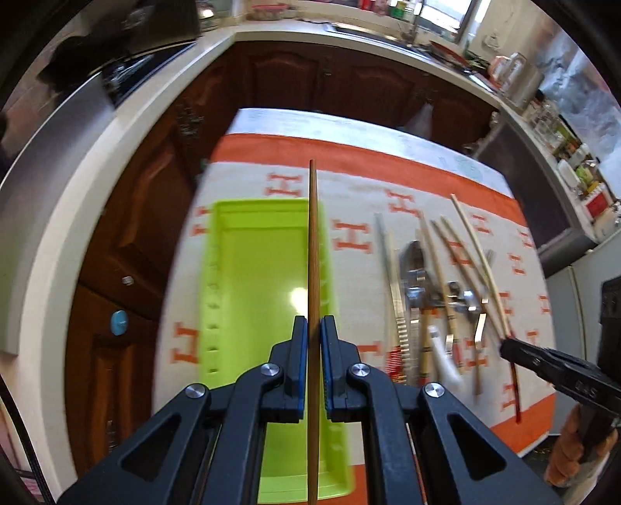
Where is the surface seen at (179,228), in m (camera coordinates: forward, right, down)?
(0.486, -0.296, -0.078)

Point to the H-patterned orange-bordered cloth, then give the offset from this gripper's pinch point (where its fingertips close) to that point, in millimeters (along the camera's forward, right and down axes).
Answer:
[360,155], offset (232, 86, -213)

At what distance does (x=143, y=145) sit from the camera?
27.7cm

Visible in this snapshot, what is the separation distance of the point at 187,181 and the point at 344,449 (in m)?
0.585

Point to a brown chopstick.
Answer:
(314, 248)

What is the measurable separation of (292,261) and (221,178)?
161mm

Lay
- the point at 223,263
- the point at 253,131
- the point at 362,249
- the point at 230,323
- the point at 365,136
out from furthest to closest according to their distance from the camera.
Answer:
the point at 365,136, the point at 253,131, the point at 362,249, the point at 223,263, the point at 230,323

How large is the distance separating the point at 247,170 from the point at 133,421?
44.4 centimetres

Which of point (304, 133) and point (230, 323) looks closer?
point (230, 323)

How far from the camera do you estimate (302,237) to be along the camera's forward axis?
279 mm

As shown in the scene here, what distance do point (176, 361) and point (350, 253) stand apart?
0.232 meters

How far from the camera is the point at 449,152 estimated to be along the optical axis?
43.8cm

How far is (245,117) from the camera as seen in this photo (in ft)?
1.249

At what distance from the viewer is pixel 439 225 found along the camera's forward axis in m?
0.327

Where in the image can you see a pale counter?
(78, 163)

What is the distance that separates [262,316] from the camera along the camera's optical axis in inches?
9.26

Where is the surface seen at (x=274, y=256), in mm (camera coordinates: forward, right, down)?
(264, -38, -7)

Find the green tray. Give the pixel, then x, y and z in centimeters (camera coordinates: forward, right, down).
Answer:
(252, 272), at (25.3, -6.1, 1.0)

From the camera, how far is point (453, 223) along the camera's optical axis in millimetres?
334

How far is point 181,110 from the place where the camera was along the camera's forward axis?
37.3 centimetres

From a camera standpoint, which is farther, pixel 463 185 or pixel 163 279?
pixel 163 279
